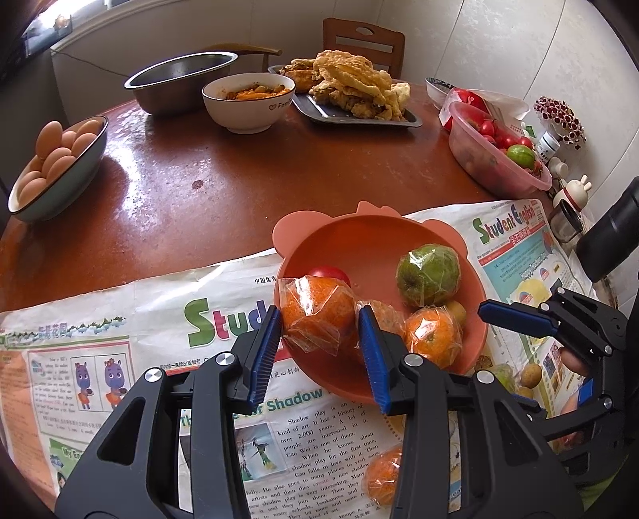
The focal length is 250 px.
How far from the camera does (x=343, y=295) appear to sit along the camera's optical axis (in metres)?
0.117

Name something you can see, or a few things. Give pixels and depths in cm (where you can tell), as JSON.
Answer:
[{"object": "wrapped green fruit", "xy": [428, 274], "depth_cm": 14.8}, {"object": "steel basin", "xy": [180, 82], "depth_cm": 22.3}, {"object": "orange bear-eared bowl", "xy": [360, 240], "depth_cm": 18.5}, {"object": "cherry tomato", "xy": [330, 274]}, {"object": "wrapped orange", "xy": [383, 477]}]

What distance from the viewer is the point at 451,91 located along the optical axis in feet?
1.149

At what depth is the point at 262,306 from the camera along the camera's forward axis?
15.7 centimetres

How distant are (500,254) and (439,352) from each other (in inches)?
7.20

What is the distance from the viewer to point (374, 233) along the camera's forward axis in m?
0.188

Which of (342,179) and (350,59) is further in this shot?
(350,59)

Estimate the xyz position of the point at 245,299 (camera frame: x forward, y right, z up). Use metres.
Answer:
(0.156, -0.049, -0.029)

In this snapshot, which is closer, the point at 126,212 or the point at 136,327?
the point at 136,327

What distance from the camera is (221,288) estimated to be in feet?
0.512

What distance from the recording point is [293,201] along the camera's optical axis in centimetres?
21.7

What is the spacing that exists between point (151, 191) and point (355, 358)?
237 millimetres

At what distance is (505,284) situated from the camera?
0.205 meters

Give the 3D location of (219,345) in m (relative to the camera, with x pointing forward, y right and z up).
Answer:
(0.137, -0.062, -0.056)

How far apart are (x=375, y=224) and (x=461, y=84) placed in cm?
97.3

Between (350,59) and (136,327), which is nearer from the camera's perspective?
(136,327)

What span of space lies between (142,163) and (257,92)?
17.5 cm

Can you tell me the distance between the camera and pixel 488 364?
15.7 centimetres
